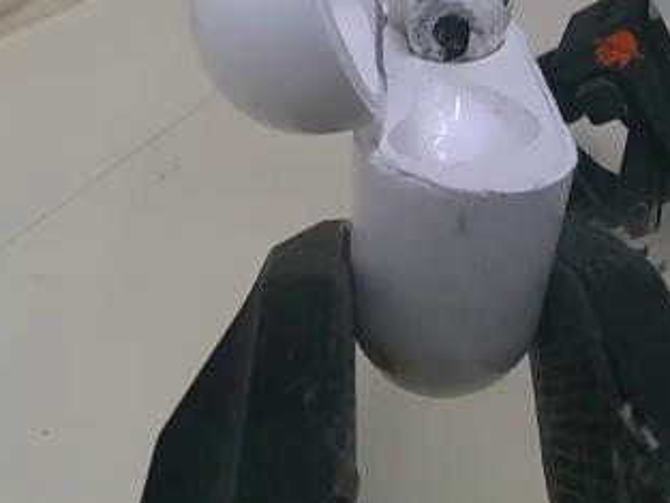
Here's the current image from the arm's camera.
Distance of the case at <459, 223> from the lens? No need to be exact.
Around 7 cm.
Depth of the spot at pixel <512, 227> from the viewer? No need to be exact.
Around 7 cm.
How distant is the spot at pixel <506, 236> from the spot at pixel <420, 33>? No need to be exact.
Around 2 cm.
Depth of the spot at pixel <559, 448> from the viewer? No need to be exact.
Around 8 cm.
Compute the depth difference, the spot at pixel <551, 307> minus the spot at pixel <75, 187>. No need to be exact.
Around -25 cm.
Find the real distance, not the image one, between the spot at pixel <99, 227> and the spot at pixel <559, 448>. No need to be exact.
Around 25 cm.
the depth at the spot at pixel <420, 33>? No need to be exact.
Around 8 cm.
